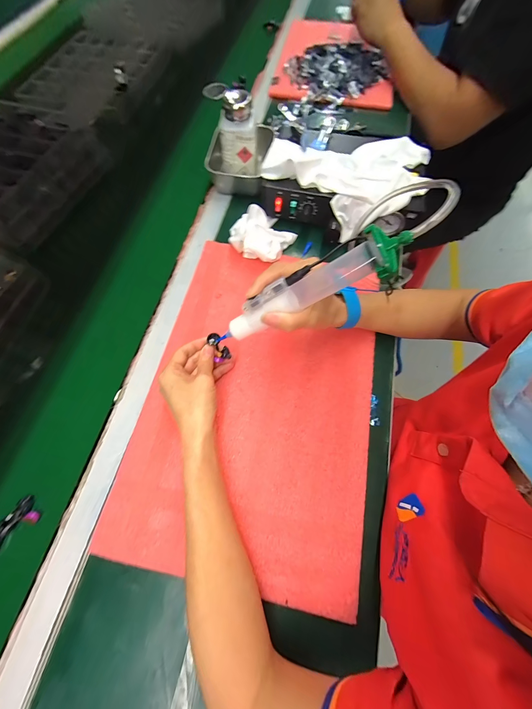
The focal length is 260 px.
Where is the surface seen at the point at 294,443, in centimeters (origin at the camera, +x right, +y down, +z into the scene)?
(3.3, 10.3, 30.5)

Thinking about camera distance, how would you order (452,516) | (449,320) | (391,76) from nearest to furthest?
1. (452,516)
2. (449,320)
3. (391,76)

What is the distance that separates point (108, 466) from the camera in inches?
11.94

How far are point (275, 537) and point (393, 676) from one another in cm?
12.6

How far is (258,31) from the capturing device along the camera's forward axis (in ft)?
2.596

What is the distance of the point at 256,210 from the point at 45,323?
36.7cm

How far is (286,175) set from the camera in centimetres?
38.0

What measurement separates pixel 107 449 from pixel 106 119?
1.987ft

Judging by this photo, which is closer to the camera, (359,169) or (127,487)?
(127,487)

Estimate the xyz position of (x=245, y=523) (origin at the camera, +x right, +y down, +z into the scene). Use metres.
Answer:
(-0.021, 0.178, 0.277)

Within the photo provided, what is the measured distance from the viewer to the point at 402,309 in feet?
1.093

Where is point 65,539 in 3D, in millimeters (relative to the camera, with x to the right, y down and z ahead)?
(-208, 192, 274)

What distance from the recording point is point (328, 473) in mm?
293

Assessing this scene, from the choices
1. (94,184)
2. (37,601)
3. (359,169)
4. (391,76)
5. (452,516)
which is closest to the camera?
(452,516)

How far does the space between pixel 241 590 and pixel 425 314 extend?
36.0 centimetres

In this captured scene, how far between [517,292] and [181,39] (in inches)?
50.50

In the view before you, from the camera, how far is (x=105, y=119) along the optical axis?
19.75 inches

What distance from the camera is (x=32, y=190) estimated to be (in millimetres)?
405

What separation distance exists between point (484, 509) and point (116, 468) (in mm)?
343

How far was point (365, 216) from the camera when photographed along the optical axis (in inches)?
12.72

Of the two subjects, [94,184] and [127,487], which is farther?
[94,184]

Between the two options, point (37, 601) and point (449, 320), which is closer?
point (37, 601)

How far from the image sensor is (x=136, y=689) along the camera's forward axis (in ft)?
0.781
